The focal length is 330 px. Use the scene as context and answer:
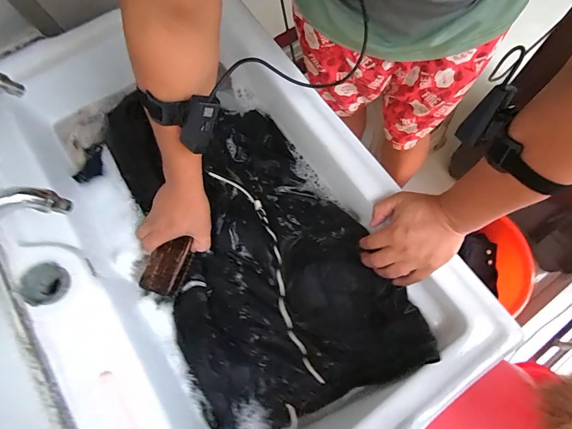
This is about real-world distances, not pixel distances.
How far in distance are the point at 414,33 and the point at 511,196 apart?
0.919ft

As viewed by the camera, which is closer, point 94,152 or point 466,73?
point 466,73

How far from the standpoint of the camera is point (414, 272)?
43.7 cm

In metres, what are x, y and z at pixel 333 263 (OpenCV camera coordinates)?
(0.075, 0.076, 0.514)

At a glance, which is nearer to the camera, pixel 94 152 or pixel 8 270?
pixel 8 270

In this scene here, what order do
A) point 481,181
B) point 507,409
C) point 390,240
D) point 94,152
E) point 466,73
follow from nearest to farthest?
point 481,181
point 390,240
point 507,409
point 466,73
point 94,152

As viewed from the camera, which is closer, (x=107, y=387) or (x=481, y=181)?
(x=481, y=181)

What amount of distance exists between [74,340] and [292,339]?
28.3 cm

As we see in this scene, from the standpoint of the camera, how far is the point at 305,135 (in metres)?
0.612

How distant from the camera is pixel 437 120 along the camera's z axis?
0.700 meters

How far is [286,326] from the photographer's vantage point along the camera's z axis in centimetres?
52.0

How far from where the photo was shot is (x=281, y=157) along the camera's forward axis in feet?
1.999

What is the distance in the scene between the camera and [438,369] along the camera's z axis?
0.419 metres

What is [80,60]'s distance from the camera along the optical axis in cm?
63.3

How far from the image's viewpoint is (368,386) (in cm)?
45.2

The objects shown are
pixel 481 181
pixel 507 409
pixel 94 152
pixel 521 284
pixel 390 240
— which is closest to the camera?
pixel 481 181

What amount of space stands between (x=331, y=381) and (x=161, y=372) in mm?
243

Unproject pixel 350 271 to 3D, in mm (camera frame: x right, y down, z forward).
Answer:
(99, 86, 504)

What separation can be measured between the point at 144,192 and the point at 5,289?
223mm

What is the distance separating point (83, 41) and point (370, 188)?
0.575 metres

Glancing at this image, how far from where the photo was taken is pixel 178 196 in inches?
20.26

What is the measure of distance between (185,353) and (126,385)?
8.5 centimetres

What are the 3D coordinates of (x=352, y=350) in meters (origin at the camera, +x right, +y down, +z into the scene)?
(0.098, 0.195, 0.479)
